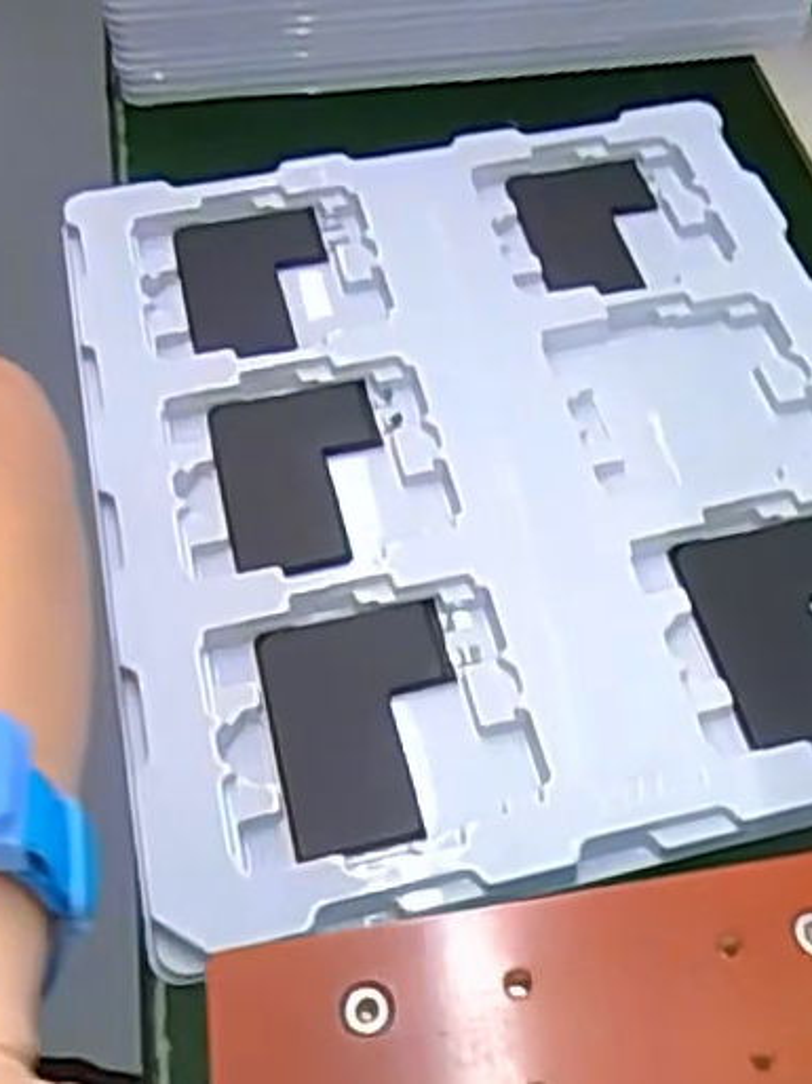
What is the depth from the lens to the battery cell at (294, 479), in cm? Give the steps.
Opposite edges: (295, 392), (294, 574)
Actual size across the line of sight ≈ 6.3 cm
Size in the image = √((295 - 294)² + (574 - 392)²) = 182 px
Focal length ≈ 1250 px
Depth = focal length · actual size / size in the image = 1250 · 6.3 / 182 = 43.3 cm
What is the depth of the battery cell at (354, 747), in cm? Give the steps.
Opposite edges: (341, 618), (383, 848)
Actual size across the line of sight ≈ 7.1 cm
Size in the image = √((383 - 341)² + (848 - 618)²) = 234 px
Depth = focal length · actual size / size in the image = 1250 · 7.1 / 234 = 37.9 cm
